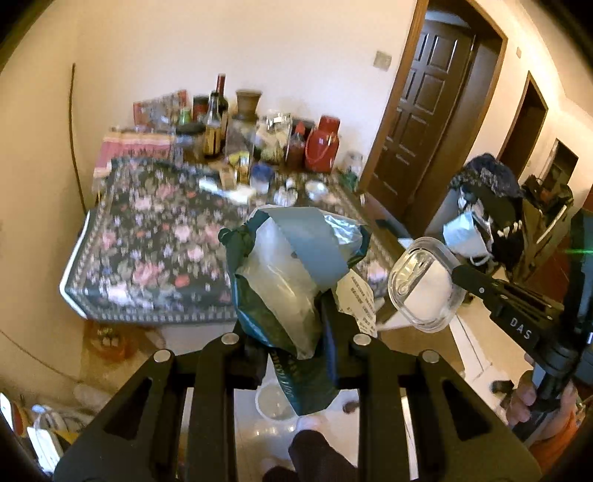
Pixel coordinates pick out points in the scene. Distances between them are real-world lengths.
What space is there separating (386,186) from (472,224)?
1049 mm

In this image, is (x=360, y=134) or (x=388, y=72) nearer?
(x=388, y=72)

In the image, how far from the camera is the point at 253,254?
0.316 ft

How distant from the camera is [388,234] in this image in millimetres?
1031

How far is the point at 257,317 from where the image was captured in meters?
0.085

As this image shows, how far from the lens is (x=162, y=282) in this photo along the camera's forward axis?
0.348 meters

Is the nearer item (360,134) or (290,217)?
(290,217)

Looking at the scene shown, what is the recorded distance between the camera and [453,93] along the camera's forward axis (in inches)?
44.91

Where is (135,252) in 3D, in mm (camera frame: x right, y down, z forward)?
(-322, 27, 376)

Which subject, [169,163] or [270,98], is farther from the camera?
[270,98]

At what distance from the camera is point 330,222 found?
0.104 metres

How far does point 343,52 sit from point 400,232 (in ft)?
5.111

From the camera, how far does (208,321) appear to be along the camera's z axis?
1.372 ft

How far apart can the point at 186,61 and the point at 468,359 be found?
2224 millimetres

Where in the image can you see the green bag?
(293, 274)

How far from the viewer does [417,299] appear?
0.174 metres

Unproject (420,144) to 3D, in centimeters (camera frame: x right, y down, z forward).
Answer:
(103.7, -79.2, 159.1)

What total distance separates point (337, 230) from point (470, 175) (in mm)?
1740
